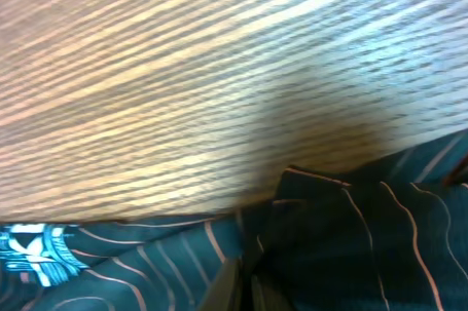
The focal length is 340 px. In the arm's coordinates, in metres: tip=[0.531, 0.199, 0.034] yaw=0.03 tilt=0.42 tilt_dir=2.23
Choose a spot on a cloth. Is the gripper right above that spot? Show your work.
Cloth: pixel (417, 246)
Where the gripper would land: (264, 243)
Offset right in the picture ≈ 0.050 m
Offset up in the picture ≈ 0.003 m
Picture right, in the arm's axes = (cos(yaw), sin(yaw)) = (cos(0.03), sin(0.03)) = (1.000, 0.030)
Picture up, in the arm's axes = (-sin(yaw), cos(yaw)) = (-0.030, 1.000)
Move = offset right × picture right + offset up × picture up = 0.050 × (1.000, 0.030) + 0.003 × (-0.030, 1.000) = (0.050, 0.005) m
New position = tip + move = (0.531, 0.199) + (0.050, 0.005) = (0.581, 0.204) m
Distance to move = √(0.050² + 0.005²) = 0.050 m
Lined up (within 0.02 m)? 0.050 ≥ 0.02, so no
